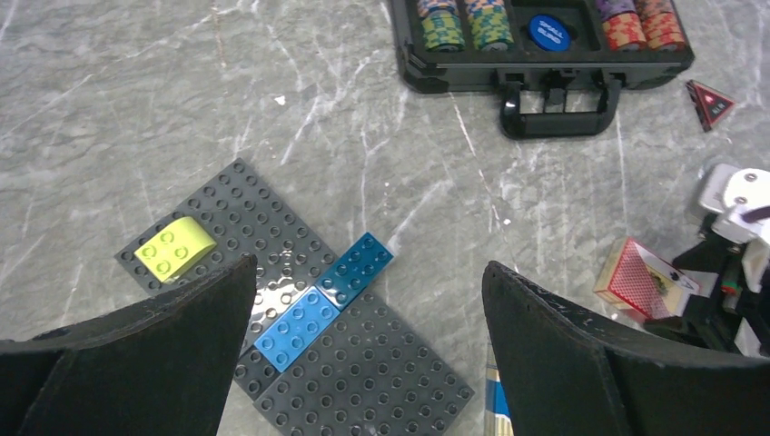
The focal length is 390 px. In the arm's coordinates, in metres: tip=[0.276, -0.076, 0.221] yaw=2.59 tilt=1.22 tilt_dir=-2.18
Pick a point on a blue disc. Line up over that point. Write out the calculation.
Blue disc: at (549, 35)
Spot straight below the gripper: (338, 311)
Offset right in the picture ≈ 0.212 m
Offset up in the picture ≈ 0.297 m
Picture right, in the arm's axes = (cos(yaw), sin(yaw)) = (cos(2.59), sin(2.59)) = (-0.852, 0.524)
Picture up, in the arm's axes = (-sin(yaw), cos(yaw)) = (-0.524, -0.852)
Move = offset right × picture right + offset up × picture up = 0.212 × (-0.852, 0.524) + 0.297 × (-0.524, -0.852) = (-0.336, -0.142) m
New position = tip + move = (0.276, -0.076) + (-0.336, -0.142) = (-0.060, -0.218) m
Distance to move = √((-0.336)² + (-0.142)²) = 0.365 m
Lined up already (within 0.02 m)? 0.365 ≥ 0.02, so no
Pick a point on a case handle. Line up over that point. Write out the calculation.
Case handle: at (525, 126)
Spot straight below the gripper: (338, 311)
Offset right in the picture ≈ 0.184 m
Offset up in the picture ≈ 0.194 m
Picture right, in the arm's axes = (cos(yaw), sin(yaw)) = (cos(2.59), sin(2.59)) = (-0.852, 0.524)
Picture up, in the arm's axes = (-sin(yaw), cos(yaw)) = (-0.524, -0.852)
Move = offset right × picture right + offset up × picture up = 0.184 × (-0.852, 0.524) + 0.194 × (-0.524, -0.852) = (-0.258, -0.069) m
New position = tip + move = (0.276, -0.076) + (-0.258, -0.069) = (0.018, -0.145) m
Distance to move = √((-0.258)² + (-0.069)²) = 0.267 m
Lined up already (within 0.02 m)? 0.267 ≥ 0.02, so no
